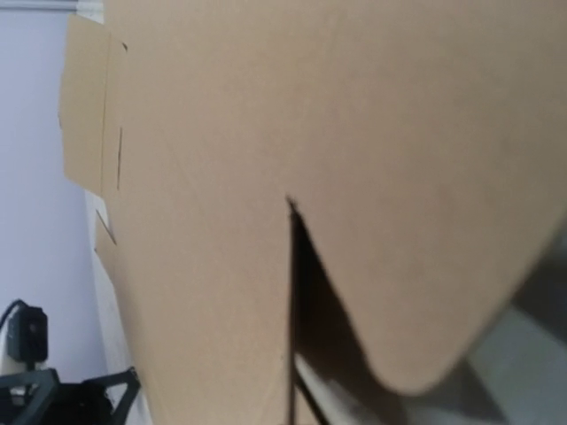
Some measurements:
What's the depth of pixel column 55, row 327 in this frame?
It's 67.7 centimeters away.
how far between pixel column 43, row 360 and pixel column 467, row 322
Roughly 44.2 centimeters in a straight line.
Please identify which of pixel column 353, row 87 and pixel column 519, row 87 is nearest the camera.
It's pixel column 519, row 87.
